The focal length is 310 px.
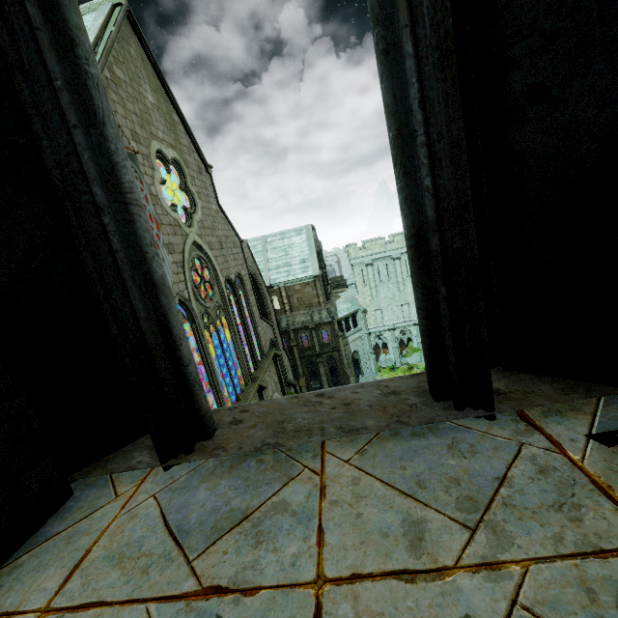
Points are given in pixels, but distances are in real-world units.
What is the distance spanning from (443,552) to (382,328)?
3934 centimetres

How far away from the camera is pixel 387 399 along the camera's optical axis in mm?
2205

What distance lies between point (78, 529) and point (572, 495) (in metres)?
2.48

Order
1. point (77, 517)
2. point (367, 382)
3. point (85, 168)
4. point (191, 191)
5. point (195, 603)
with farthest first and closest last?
1. point (191, 191)
2. point (367, 382)
3. point (77, 517)
4. point (85, 168)
5. point (195, 603)

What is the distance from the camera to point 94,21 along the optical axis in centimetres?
1263

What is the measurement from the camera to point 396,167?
177 centimetres

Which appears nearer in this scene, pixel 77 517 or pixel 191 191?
pixel 77 517

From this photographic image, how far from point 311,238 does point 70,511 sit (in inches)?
1476

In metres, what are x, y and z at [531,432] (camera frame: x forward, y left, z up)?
(1.67, -1.21, -0.67)

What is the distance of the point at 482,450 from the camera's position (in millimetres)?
1629

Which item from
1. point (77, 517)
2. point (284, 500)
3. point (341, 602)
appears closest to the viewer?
point (341, 602)

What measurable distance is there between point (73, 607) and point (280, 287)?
35.8 meters

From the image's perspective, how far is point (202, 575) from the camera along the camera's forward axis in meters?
1.31

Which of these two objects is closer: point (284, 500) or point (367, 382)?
point (284, 500)

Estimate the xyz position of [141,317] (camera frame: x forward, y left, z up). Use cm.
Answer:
(190, 103, -5)

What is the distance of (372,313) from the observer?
1551 inches

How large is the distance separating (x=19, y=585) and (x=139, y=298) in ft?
4.86

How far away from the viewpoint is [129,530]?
1.65 metres

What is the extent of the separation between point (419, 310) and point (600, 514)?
116 centimetres

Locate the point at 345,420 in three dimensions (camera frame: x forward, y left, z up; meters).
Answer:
(2.07, -0.24, -0.75)

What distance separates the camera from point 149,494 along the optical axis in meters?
1.88

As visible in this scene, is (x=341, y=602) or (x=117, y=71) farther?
(x=117, y=71)

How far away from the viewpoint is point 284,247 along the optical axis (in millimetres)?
38375
